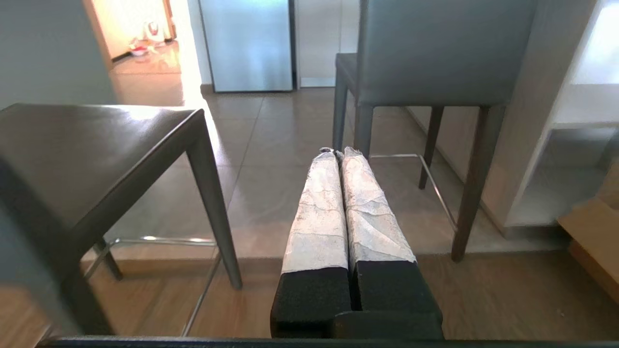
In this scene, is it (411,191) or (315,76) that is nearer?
(411,191)

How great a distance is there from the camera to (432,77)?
0.715m

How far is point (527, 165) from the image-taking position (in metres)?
0.903

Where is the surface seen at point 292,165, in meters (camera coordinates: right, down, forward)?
(-0.092, -0.071, 1.564)

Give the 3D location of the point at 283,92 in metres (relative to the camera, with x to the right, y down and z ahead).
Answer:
(-0.218, -0.698, 2.508)

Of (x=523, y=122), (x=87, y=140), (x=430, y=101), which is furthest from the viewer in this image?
(x=523, y=122)

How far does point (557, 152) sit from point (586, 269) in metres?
0.491

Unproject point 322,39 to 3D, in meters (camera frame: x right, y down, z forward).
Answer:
(0.088, -1.056, 2.361)

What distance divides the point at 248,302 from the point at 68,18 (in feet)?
3.756

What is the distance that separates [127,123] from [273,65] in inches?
77.41

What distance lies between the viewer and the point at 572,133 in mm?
1217

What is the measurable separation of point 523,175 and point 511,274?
1.056ft

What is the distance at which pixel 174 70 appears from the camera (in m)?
3.079

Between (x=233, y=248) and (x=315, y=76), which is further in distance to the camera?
(x=315, y=76)

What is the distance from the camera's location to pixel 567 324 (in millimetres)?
854

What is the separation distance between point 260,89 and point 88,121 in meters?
1.992

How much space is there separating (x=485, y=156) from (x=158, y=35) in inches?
170.58

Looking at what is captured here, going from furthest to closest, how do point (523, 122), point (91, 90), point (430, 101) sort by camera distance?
point (91, 90) > point (523, 122) > point (430, 101)

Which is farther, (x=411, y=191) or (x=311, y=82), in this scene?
(x=311, y=82)

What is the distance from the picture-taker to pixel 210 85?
8.232ft

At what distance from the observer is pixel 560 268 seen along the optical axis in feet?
3.325

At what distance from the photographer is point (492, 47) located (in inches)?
26.85

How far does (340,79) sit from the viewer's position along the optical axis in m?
1.094
